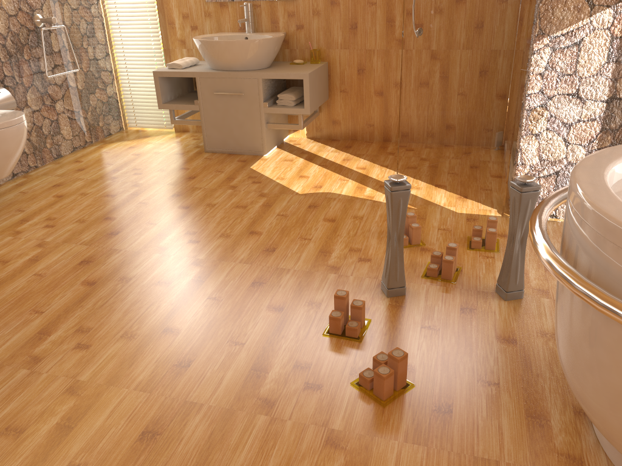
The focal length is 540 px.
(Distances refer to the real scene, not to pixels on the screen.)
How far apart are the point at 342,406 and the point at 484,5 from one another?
2649 mm

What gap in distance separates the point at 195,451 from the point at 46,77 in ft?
10.3

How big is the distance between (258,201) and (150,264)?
32.3 inches

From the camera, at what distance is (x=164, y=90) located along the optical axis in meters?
3.86

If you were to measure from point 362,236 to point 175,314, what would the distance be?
98cm

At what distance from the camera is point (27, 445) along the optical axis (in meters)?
1.48

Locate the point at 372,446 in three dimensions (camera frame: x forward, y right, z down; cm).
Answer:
(144, 16, 57)

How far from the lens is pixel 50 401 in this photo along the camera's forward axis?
1633 millimetres

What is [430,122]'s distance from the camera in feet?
10.8

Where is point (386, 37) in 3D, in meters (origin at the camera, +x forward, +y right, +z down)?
(3.71, 0.52, -1.35)

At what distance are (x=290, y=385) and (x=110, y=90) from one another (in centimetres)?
348

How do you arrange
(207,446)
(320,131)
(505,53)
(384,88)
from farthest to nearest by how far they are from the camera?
(320,131), (384,88), (505,53), (207,446)

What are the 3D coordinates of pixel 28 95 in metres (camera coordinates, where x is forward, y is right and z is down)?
(3.53, -1.85, -0.90)

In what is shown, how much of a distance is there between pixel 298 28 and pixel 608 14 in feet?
7.06

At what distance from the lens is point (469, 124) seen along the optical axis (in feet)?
11.5

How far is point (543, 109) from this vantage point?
2467 mm

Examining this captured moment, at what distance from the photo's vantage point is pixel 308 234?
262 centimetres

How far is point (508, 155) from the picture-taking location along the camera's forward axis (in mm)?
2644

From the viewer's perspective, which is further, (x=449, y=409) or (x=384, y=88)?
(x=384, y=88)

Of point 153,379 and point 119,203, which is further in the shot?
point 119,203

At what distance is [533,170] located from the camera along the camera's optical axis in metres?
2.59

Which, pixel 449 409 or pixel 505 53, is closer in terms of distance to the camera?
pixel 449 409

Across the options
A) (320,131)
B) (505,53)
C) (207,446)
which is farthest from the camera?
(320,131)
